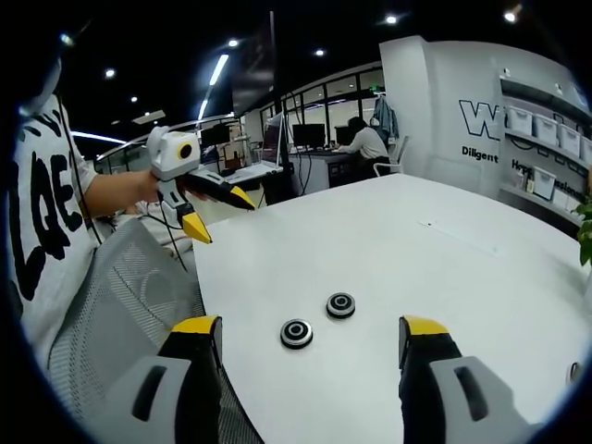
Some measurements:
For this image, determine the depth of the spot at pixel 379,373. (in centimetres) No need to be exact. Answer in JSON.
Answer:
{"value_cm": 17}
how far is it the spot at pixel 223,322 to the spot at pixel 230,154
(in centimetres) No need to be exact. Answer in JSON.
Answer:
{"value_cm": 443}
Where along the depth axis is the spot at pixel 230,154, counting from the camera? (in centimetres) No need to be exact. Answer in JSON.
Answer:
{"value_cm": 401}
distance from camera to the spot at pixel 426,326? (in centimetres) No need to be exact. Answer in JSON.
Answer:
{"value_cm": 11}
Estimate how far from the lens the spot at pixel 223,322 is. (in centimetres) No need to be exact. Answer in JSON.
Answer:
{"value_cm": 26}
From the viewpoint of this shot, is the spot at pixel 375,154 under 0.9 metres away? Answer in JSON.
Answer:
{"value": false}
